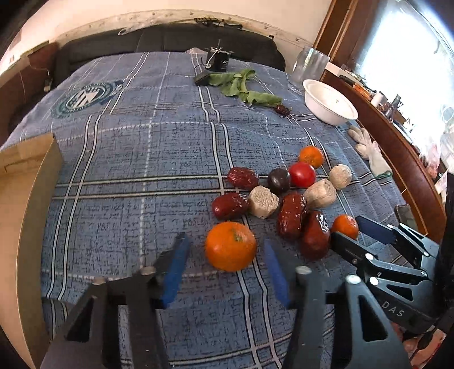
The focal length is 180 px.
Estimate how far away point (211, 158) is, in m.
0.180
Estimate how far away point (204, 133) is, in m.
0.186
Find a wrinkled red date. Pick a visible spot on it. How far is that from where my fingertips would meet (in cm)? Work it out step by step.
Where the fingertips would meet: pixel (225, 236), depth ≈ 13.1 cm
Wrinkled red date: pixel (243, 178), depth ≈ 15.7 cm
Forward = object depth − fingertip depth = 15.7 − 13.1 = 2.6 cm
Right of the fingertips ≈ 1.6 cm
Down from the fingertips ≈ -4.6 cm
Total distance = √(forward² + right² + down²) = √(2.6² + 1.6² + (-4.6)²) = 5.5 cm
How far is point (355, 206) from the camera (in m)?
0.197
